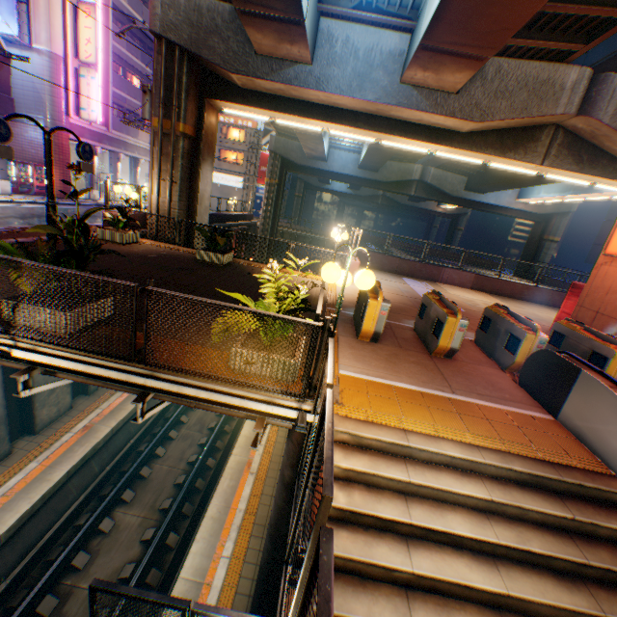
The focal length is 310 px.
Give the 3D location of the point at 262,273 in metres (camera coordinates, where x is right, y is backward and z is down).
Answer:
(-1.75, -11.81, -1.35)

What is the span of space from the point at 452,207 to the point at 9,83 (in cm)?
5327

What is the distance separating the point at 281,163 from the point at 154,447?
30199 mm

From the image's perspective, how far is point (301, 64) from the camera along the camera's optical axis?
37.2 feet

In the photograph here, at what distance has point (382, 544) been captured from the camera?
346 centimetres

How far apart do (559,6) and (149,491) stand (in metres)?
19.0

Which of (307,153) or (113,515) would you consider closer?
(113,515)

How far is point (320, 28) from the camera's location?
36.1 ft

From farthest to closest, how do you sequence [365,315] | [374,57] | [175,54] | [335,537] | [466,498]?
[175,54] > [374,57] > [365,315] > [466,498] > [335,537]

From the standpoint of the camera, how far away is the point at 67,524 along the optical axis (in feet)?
30.5

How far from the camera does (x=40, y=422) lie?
1045 cm

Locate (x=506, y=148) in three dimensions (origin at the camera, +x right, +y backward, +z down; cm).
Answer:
(825, -1284, -664)

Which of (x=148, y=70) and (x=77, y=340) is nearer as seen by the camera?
(x=77, y=340)

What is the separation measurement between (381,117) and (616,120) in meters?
8.31

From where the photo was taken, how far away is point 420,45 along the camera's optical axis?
29.2ft

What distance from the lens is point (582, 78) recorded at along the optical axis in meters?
10.8

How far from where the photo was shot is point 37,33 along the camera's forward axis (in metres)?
19.5

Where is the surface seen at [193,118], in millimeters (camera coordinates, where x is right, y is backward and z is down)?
(-4878, -13062, -8062)

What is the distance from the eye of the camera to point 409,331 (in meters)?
8.59

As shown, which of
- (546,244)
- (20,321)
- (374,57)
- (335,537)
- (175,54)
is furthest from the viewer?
(546,244)

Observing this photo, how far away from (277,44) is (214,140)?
556 cm

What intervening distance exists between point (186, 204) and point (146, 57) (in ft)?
79.4
